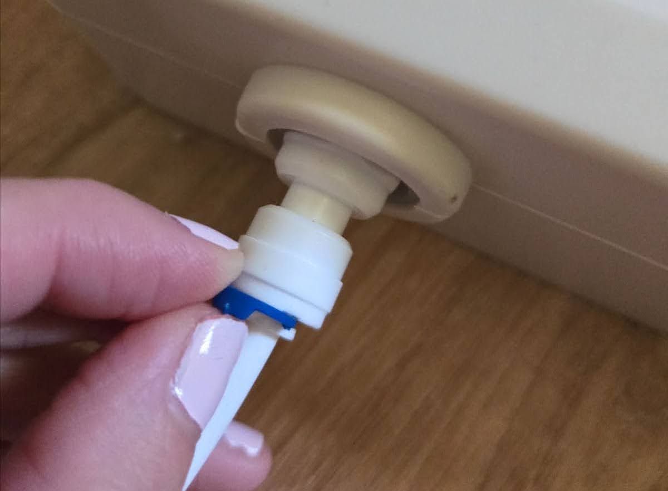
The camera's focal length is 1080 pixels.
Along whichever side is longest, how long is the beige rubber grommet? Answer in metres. 0.035 meters.
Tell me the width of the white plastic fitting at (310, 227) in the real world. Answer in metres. 0.014 meters.
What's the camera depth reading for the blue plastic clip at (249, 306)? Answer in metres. 0.152 meters.
